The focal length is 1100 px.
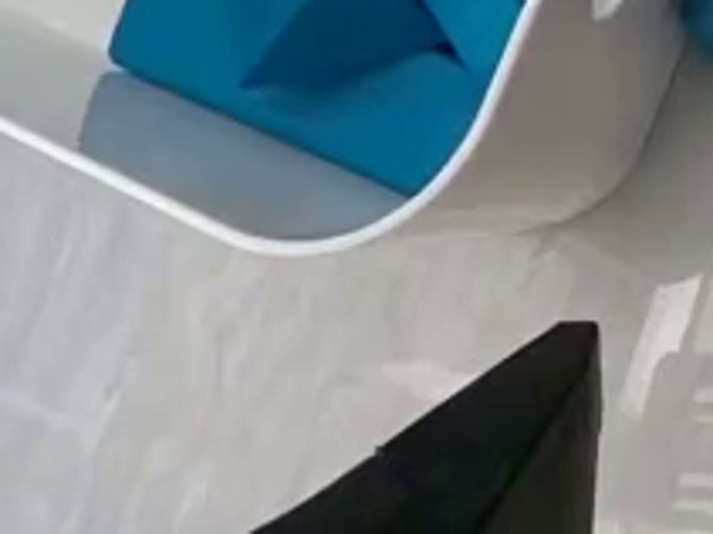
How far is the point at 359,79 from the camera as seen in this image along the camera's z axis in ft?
0.640

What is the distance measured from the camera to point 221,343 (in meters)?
0.231

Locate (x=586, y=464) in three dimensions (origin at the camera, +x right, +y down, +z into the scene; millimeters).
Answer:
(20, 18, 97)

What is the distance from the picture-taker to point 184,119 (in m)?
0.193

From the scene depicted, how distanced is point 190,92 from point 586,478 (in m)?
0.135

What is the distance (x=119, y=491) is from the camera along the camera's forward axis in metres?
0.240

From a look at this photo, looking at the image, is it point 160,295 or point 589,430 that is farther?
point 160,295

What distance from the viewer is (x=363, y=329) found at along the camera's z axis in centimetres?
21.6

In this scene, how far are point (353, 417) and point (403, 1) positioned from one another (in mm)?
80

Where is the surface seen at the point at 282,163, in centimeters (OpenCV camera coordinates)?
(-1.1, -1.7, 18.4)

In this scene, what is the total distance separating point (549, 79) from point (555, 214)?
61 mm

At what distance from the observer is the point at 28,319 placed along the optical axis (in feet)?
0.831

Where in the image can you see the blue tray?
[538,147]

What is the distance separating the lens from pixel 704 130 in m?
0.186

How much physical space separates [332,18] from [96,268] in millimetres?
88

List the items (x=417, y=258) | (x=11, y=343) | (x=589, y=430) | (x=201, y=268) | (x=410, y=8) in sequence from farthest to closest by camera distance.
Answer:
(x=11, y=343) → (x=201, y=268) → (x=417, y=258) → (x=410, y=8) → (x=589, y=430)

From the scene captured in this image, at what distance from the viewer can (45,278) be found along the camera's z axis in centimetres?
25.2

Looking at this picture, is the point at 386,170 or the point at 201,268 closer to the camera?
the point at 386,170
